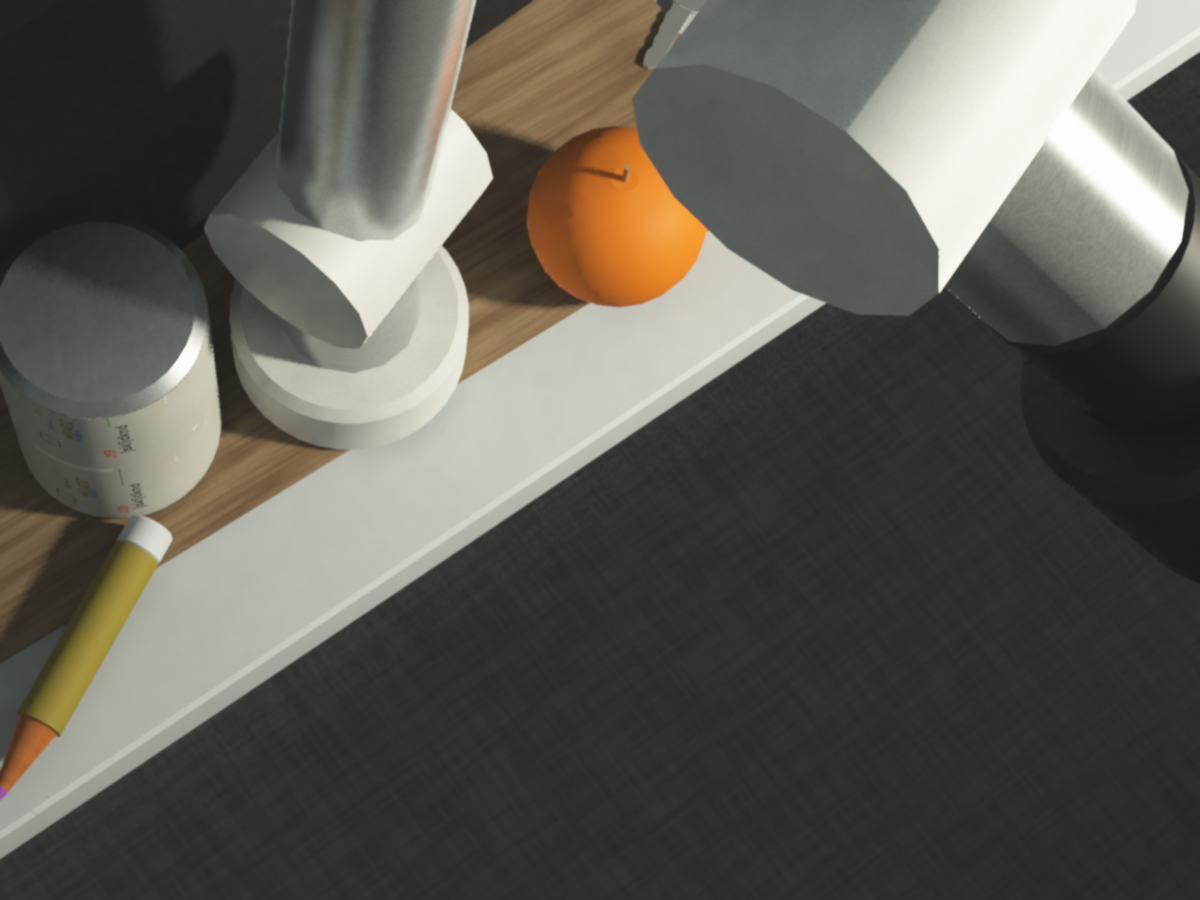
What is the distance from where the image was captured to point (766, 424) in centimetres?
188.1

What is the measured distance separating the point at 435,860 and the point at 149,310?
89.9cm

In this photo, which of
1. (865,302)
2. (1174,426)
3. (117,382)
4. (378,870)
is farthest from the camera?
(378,870)

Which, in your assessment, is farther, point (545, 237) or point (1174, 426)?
point (545, 237)

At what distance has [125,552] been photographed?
0.977 meters

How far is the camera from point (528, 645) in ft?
5.938

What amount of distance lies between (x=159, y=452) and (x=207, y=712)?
0.108 metres

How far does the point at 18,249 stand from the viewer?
0.918 metres

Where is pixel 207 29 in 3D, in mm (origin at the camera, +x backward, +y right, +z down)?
(-910, -132, -141)

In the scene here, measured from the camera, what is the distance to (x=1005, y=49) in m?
0.482

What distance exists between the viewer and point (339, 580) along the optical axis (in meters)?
1.001

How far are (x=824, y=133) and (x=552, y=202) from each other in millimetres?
535

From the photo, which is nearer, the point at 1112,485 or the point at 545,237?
the point at 1112,485

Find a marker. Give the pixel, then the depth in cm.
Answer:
[84, 644], 96.4 cm

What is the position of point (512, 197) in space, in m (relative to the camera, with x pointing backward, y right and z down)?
(-1.060, -0.034, -0.099)

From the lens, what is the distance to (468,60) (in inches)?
42.50

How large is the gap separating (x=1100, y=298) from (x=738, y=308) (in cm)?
52.2

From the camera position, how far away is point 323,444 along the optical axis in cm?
101.0
